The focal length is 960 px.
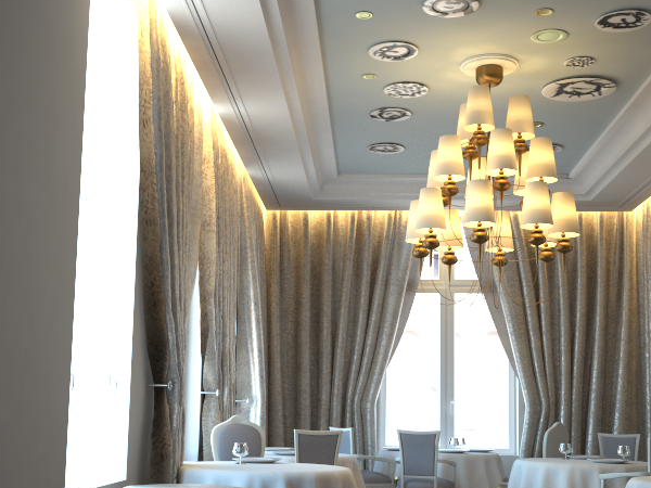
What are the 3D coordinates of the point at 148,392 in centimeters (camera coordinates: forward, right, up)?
(723, -135, -113)

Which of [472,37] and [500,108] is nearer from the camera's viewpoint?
[472,37]

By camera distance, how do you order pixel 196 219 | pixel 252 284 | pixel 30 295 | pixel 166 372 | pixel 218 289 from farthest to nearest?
pixel 252 284 > pixel 218 289 > pixel 196 219 > pixel 166 372 > pixel 30 295

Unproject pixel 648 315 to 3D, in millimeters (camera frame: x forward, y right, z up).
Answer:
(12445, 4121, -914)

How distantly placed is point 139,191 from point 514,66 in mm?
3556

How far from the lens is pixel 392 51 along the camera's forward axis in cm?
824

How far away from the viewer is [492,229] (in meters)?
8.31

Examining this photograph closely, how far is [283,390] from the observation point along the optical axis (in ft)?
43.2

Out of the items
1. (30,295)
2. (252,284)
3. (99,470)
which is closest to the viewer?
(30,295)

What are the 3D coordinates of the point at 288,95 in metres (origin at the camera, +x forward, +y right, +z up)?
(8.77, -0.34, 1.34)

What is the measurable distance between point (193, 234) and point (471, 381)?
40.4 ft

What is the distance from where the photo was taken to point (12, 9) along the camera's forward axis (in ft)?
14.7

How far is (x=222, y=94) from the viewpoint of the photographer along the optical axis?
8631 mm

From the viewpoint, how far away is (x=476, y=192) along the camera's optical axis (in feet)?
25.2

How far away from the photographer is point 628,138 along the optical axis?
1031cm

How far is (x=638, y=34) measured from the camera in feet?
25.8

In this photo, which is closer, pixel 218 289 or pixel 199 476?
pixel 199 476

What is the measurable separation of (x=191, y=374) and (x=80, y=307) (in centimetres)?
288

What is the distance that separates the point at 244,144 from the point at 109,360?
4.01m

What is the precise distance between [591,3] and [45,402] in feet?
16.2

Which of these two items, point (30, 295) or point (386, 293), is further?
point (386, 293)

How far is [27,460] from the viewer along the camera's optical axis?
4.66m

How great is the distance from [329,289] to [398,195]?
5.30 ft
